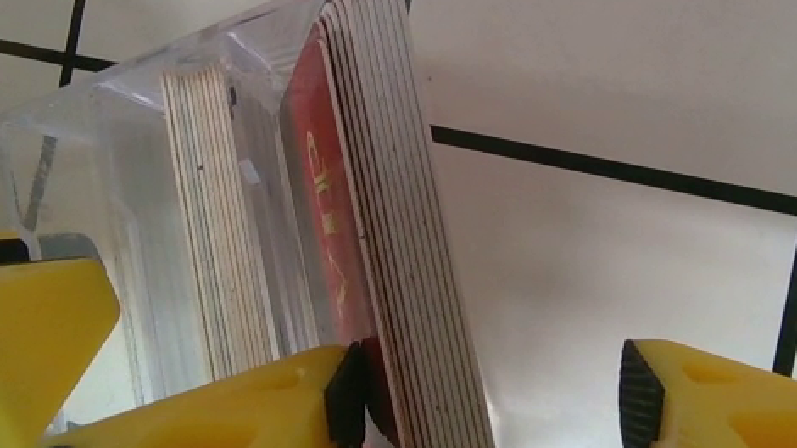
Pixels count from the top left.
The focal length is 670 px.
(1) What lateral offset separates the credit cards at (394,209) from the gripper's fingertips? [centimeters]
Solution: Something like 1.3 centimeters to the left.
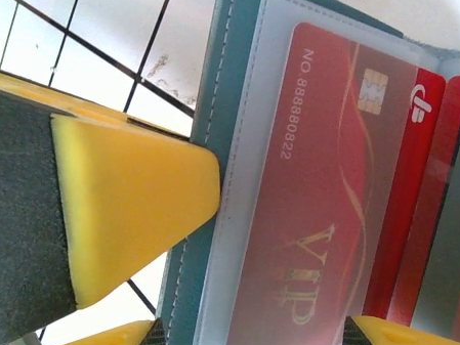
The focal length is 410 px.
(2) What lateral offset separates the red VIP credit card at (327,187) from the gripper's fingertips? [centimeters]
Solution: Something like 2.0 centimeters to the right.
